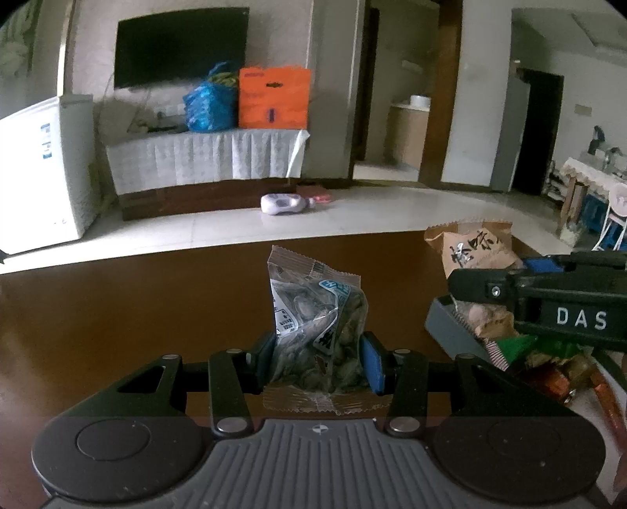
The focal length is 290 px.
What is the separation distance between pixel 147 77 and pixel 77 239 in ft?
3.77

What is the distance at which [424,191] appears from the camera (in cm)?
257.3

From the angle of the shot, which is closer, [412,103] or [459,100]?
[459,100]

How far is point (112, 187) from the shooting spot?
1.69m

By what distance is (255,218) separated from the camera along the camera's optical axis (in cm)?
168.3

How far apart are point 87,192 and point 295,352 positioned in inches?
80.46

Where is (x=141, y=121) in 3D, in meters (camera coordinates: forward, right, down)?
(1.610, -1.250, -1.009)

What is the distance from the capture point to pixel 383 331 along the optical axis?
30.2 cm

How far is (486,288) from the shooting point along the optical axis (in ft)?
0.44

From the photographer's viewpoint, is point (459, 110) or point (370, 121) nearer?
point (459, 110)

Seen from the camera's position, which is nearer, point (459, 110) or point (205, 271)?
point (205, 271)

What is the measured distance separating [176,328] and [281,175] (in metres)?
1.60

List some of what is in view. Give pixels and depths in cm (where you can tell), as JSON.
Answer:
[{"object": "brown table", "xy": [137, 305], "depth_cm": 29.8}, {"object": "tan packet", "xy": [474, 245], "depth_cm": 16.7}, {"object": "clear snack packet", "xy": [318, 325]}]

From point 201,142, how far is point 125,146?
480mm

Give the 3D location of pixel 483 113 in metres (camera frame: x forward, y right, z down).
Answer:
(2.463, 1.781, -1.610)

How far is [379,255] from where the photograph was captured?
17.36 inches

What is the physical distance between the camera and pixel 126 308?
0.29m

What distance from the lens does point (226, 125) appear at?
1513mm
